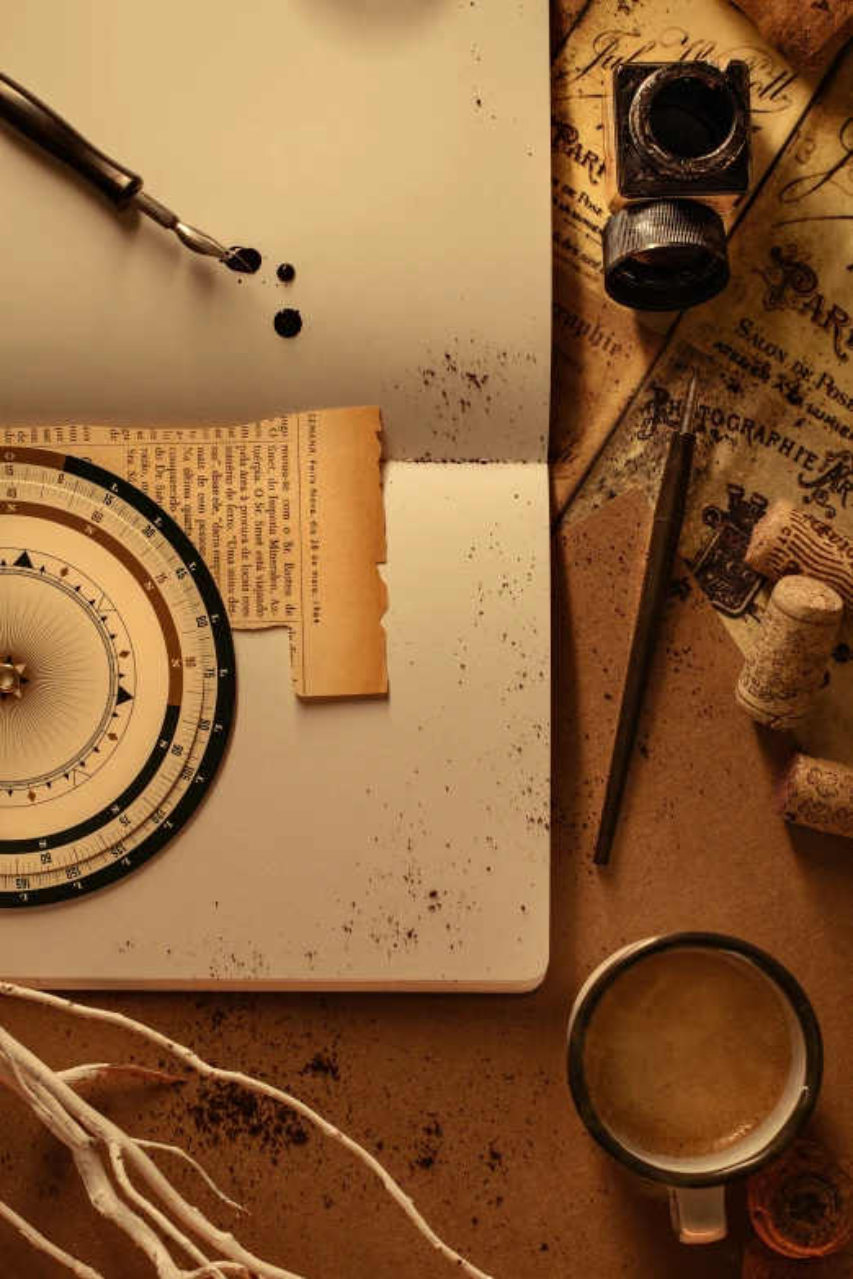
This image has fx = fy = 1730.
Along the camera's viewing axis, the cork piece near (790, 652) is 20.8in out.
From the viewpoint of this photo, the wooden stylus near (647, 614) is 21.7in away.
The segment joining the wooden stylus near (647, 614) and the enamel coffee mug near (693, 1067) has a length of 5.5in.
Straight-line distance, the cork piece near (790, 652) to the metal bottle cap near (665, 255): 5.2in.
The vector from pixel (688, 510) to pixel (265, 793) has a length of 6.5in.
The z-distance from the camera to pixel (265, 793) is 21.4in.
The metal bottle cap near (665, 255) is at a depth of 21.7in.
